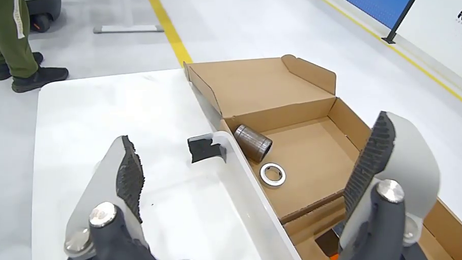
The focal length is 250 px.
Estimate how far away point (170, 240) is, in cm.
36.3
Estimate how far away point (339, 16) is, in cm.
310.8
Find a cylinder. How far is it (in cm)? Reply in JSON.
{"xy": [255, 146], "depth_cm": 46.7}
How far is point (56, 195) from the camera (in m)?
0.37
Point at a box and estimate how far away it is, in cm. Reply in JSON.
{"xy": [285, 97], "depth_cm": 57.9}
